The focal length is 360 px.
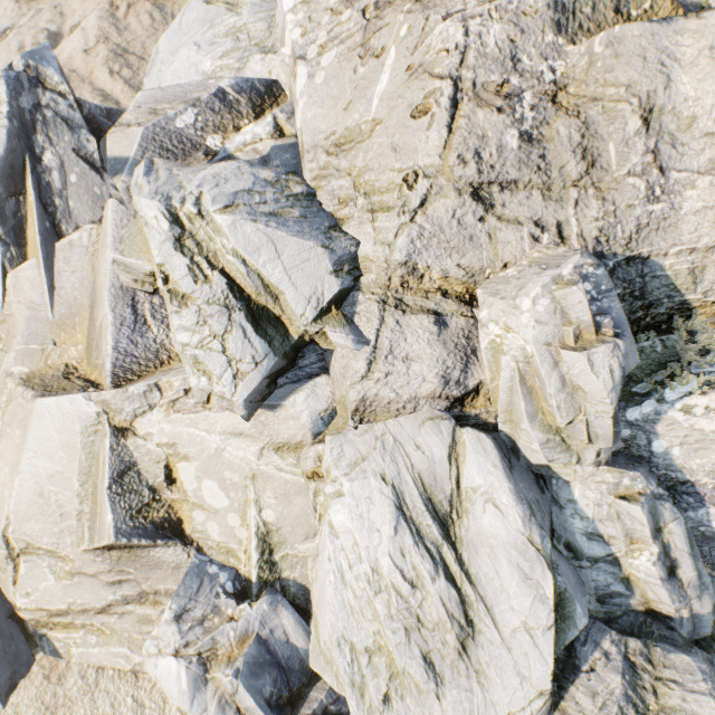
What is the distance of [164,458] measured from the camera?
906 centimetres

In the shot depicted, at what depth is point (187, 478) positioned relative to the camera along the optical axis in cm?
897

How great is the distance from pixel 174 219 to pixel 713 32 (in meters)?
10.9

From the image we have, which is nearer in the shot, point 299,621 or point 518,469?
point 518,469

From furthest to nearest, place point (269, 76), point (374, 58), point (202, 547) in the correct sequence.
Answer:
1. point (269, 76)
2. point (202, 547)
3. point (374, 58)

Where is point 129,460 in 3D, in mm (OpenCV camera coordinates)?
(-5821, 2633, 9109)

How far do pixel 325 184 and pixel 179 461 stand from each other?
25.4 ft

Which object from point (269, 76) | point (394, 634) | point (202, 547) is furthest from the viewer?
point (269, 76)

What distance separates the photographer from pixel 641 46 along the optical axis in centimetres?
683

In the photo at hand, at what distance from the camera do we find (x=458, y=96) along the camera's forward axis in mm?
7488

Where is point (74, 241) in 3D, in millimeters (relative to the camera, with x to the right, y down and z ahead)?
(-7742, -3161, 9773)

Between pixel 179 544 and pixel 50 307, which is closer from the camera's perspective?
pixel 179 544

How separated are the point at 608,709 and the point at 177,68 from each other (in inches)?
881

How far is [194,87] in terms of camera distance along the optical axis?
9820mm

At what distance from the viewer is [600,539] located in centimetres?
716

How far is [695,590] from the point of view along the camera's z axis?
278 inches

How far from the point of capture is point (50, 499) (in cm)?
942

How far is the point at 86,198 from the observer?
31.6ft

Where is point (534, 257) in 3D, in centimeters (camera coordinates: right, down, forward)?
(368, -208, 743)

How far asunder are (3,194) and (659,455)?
680 inches

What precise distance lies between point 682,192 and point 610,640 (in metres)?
8.69

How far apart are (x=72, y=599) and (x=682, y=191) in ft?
56.1

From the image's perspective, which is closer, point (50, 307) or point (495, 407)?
point (495, 407)
